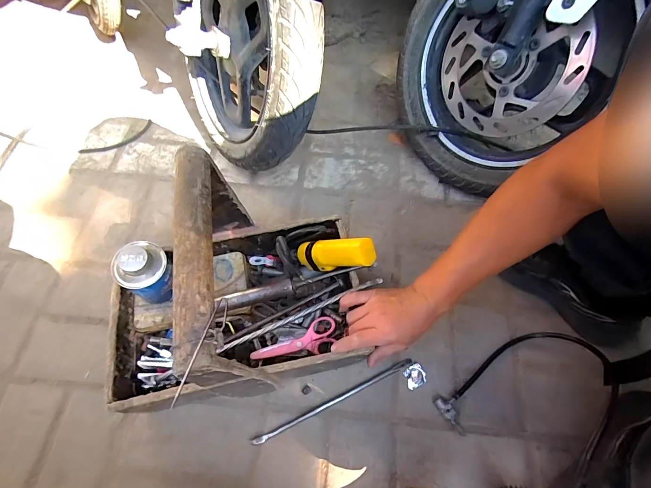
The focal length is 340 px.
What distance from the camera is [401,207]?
2.173 feet

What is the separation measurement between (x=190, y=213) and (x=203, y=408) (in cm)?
32.6

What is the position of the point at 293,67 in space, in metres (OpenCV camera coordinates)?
(-0.042, -0.233, 0.458)

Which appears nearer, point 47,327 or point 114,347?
point 114,347

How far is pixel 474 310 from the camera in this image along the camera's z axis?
1.875 feet

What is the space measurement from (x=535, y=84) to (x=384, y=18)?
523 millimetres

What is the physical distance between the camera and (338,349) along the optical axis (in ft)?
1.435

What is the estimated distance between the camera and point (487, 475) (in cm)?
45.9

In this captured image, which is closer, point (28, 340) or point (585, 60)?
point (585, 60)

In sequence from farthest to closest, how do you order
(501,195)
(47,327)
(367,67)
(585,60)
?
(367,67), (47,327), (585,60), (501,195)

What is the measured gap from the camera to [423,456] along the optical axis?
473 millimetres

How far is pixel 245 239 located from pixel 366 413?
32.8 centimetres

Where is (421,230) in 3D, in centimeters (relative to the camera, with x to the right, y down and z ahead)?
(18.6, -2.7, 64.7)

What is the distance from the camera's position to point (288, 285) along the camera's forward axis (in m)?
0.501

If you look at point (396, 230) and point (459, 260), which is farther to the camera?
point (396, 230)

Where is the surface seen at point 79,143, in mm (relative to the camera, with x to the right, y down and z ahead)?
(-525, -215, 754)

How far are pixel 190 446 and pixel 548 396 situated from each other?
0.541 metres

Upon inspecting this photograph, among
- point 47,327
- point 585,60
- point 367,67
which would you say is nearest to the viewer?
point 585,60

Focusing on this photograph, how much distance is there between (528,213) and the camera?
0.371 metres

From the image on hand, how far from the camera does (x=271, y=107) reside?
1.632ft

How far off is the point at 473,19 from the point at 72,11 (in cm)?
104.0

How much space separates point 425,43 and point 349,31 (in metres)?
0.355

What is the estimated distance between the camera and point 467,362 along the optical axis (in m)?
0.530
